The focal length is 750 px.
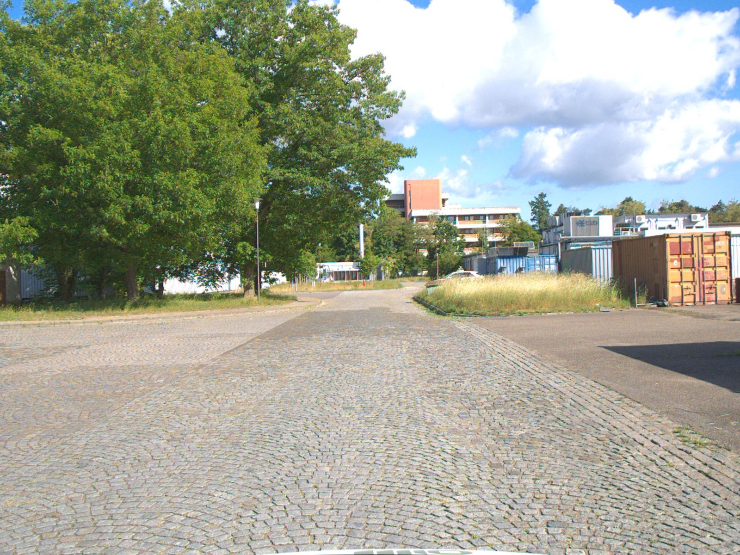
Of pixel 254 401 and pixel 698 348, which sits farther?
pixel 698 348

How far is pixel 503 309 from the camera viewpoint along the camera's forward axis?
27162 millimetres

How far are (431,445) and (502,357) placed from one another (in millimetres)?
7415

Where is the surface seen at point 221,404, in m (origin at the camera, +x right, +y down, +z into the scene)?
(-1.82, 1.49, 9.17)

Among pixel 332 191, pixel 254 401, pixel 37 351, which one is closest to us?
pixel 254 401

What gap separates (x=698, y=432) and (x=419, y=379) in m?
4.65

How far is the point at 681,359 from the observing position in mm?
12579

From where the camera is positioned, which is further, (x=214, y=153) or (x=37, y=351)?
(x=214, y=153)

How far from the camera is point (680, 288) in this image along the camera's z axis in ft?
90.0

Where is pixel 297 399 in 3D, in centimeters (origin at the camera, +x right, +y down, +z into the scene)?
(-91, 146, 936)

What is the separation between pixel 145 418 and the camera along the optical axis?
27.4 ft

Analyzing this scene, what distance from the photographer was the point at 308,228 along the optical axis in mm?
44096

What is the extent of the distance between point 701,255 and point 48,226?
83.2 feet

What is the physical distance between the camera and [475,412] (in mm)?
8476

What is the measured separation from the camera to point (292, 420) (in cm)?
801

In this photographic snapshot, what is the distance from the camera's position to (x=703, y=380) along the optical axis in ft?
32.9

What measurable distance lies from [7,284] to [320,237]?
1892 cm

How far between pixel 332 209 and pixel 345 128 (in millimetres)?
4936

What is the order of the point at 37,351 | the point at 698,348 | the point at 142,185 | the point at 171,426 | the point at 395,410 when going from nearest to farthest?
the point at 171,426 → the point at 395,410 → the point at 698,348 → the point at 37,351 → the point at 142,185

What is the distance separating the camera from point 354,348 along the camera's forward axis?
15782mm

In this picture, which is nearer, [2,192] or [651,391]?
[651,391]

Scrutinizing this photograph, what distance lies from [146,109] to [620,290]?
765 inches

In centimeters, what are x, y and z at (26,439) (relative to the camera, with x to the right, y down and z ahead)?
(-338, 151, 737)
